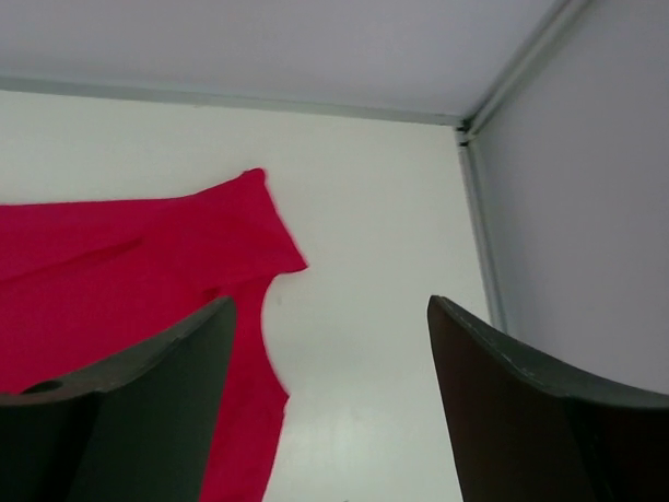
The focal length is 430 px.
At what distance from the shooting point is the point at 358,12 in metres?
0.540

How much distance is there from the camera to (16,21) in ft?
1.651

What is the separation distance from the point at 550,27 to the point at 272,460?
0.651 meters

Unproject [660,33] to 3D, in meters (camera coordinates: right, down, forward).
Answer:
(0.339, -0.226, 0.443)

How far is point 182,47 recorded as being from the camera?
0.560m

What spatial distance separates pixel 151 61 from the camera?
0.575 m

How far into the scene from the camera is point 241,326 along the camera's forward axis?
0.514 meters

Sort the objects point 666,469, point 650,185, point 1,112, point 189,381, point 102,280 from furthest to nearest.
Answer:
point 1,112, point 102,280, point 650,185, point 189,381, point 666,469

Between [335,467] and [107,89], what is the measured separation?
588mm

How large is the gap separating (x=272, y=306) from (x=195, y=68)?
1.151 ft

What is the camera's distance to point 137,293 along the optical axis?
507 millimetres

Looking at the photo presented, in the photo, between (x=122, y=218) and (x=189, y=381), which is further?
(x=122, y=218)

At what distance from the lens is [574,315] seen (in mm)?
542

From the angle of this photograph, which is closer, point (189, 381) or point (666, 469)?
point (666, 469)

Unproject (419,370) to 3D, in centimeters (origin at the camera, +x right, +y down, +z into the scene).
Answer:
(10.9, 15.3, 54.3)

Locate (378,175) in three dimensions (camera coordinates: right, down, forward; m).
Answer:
(0.068, -0.115, 0.655)

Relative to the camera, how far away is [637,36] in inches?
18.41

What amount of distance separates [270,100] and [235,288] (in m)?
0.312

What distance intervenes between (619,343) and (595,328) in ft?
0.117

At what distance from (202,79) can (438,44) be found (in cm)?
34.1

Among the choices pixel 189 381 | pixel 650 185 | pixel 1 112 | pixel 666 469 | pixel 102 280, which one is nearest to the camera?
pixel 666 469

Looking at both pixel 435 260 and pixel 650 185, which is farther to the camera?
pixel 435 260

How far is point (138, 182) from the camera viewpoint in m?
0.561
